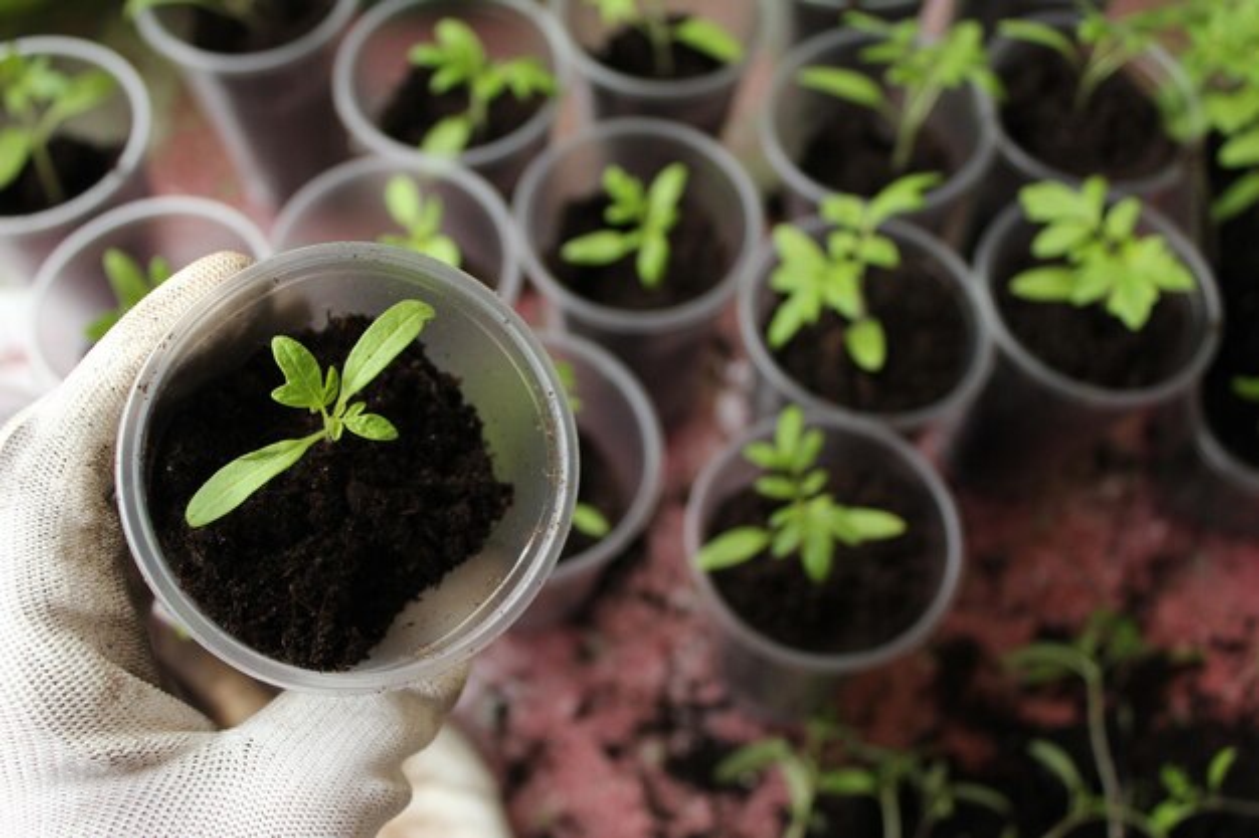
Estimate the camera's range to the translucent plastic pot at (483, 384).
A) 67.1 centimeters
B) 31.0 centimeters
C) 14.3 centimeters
B

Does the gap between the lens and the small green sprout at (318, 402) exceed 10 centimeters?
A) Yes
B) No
A

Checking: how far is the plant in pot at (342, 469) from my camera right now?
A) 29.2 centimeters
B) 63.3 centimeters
A

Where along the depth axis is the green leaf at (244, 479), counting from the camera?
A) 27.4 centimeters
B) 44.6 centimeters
A

